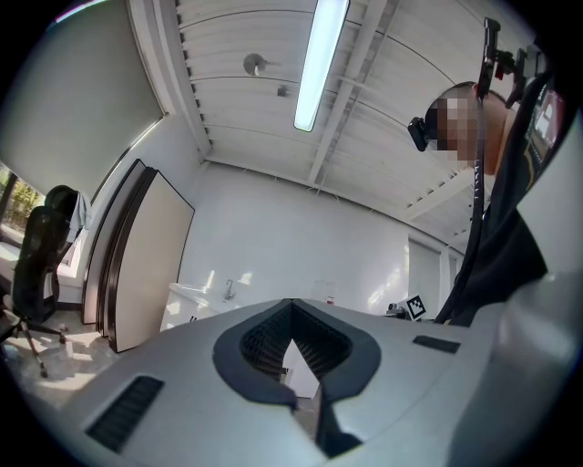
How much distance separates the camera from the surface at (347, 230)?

Roughly 2125 mm from the viewpoint.

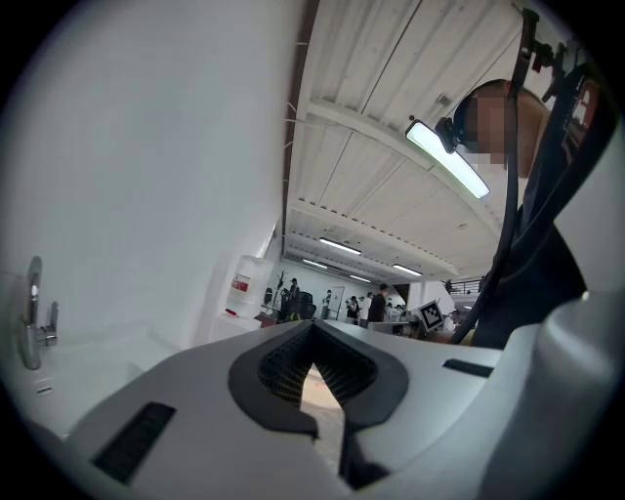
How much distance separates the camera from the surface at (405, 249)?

Roughly 3280 mm from the viewpoint.

